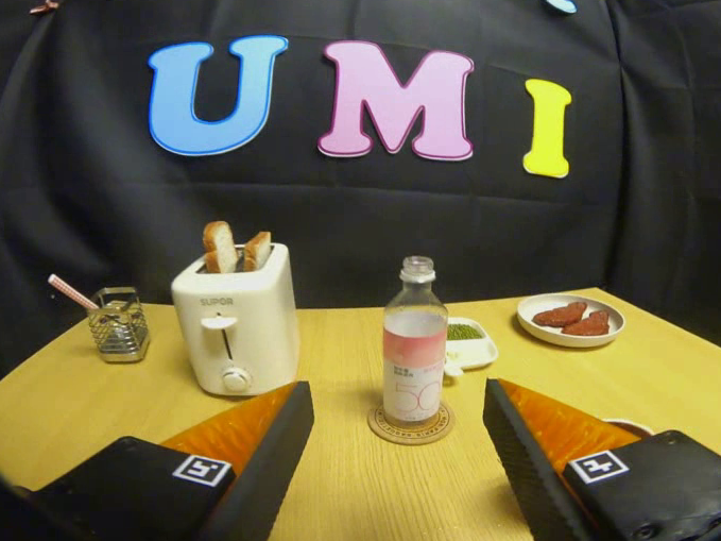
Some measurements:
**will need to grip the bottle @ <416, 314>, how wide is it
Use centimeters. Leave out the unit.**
5.4

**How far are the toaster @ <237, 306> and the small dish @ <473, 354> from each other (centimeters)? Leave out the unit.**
32.1

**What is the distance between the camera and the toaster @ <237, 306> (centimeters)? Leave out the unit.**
31.4

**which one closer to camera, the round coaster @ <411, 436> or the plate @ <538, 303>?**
round coaster

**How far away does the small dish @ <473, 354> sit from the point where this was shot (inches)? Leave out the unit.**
18.3

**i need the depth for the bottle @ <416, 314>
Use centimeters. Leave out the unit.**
28.8

